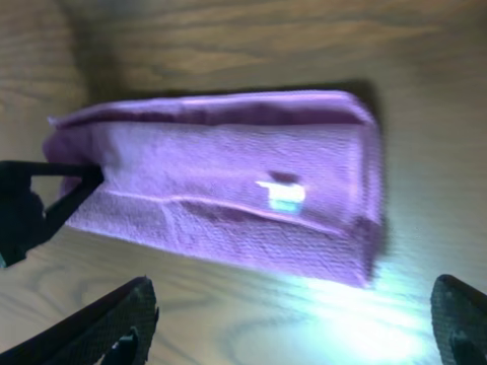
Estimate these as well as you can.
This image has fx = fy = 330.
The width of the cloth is 122 millimeters.
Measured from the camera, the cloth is 230 millimeters away.
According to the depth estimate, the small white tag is 215 millimeters from the camera.
